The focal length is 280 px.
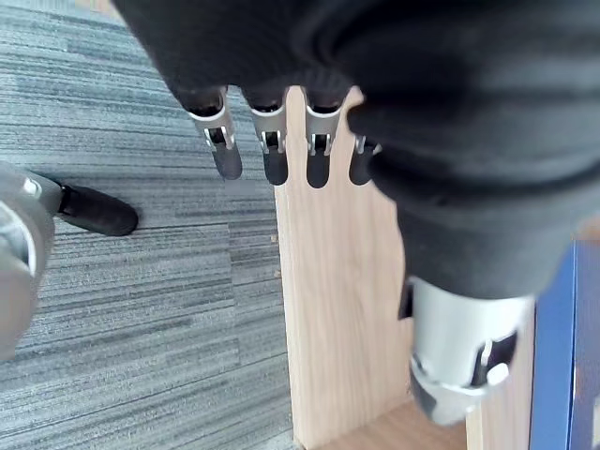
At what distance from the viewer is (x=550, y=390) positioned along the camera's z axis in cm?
32.0

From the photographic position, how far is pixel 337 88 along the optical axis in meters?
0.07

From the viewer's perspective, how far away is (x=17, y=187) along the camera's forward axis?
287 mm

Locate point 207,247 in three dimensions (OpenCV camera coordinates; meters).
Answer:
(-0.209, 0.029, 0.589)

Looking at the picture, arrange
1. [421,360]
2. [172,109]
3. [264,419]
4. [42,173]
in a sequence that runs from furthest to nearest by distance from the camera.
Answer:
1. [264,419]
2. [172,109]
3. [42,173]
4. [421,360]

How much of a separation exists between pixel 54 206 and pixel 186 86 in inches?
18.61

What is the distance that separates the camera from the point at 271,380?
65.6cm

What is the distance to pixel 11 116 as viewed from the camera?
0.44 m

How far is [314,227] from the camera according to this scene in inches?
25.35

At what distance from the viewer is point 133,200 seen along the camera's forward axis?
1.724 ft

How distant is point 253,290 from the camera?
2.092ft

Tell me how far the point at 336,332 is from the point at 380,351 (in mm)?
148

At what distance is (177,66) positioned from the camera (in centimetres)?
6.5

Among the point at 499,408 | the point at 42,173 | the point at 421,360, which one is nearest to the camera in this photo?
the point at 421,360

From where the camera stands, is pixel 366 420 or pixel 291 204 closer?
pixel 291 204

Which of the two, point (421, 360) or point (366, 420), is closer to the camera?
point (421, 360)

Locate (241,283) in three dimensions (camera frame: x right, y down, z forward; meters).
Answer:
(-0.147, 0.111, 0.624)

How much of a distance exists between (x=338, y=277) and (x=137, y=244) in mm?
425

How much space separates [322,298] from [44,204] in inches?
19.94

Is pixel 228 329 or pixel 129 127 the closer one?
pixel 129 127

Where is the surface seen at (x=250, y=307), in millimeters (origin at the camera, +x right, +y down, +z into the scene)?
(-128, 165, 635)

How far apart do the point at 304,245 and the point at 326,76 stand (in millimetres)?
573

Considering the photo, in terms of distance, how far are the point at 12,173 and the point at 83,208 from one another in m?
0.14
